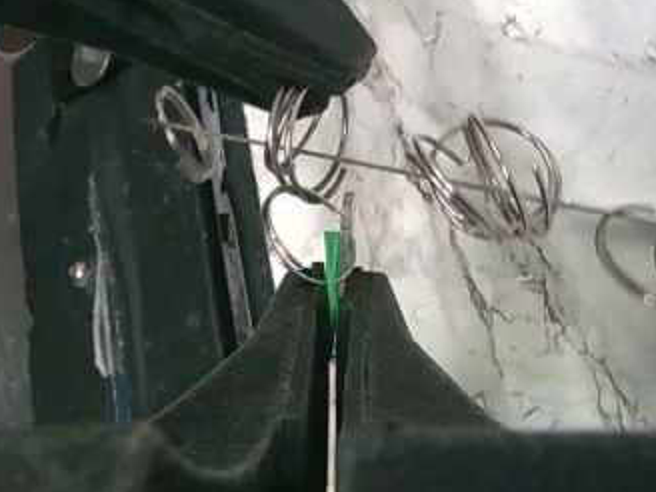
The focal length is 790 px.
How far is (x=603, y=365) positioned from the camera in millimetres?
206

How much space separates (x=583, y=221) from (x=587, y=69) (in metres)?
0.044

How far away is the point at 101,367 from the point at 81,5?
0.833 feet

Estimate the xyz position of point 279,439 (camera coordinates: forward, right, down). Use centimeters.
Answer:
(7.5, -0.4, 1.8)

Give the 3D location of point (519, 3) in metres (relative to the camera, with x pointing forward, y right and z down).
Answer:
(0.233, 0.059, -0.074)

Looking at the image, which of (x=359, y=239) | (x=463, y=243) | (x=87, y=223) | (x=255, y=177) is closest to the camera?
(x=463, y=243)

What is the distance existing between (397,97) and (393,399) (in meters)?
0.187

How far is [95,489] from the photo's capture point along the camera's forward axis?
33mm

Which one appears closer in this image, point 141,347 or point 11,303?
point 141,347

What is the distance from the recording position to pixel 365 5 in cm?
27.3

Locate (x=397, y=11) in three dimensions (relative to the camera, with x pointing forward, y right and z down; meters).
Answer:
(0.263, 0.024, -0.081)

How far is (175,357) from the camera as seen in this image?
32.0cm

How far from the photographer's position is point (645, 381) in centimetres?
19.8

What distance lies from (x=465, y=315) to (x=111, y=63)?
214mm

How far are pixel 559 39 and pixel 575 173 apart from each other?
0.041 metres

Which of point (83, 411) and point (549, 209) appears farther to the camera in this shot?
point (83, 411)

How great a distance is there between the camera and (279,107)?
0.132m

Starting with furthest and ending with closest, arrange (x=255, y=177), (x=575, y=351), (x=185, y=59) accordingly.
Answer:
(x=255, y=177), (x=575, y=351), (x=185, y=59)

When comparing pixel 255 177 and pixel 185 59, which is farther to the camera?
pixel 255 177

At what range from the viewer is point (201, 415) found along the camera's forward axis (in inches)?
3.25

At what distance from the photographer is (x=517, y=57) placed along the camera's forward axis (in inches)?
9.10

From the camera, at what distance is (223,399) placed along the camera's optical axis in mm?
88
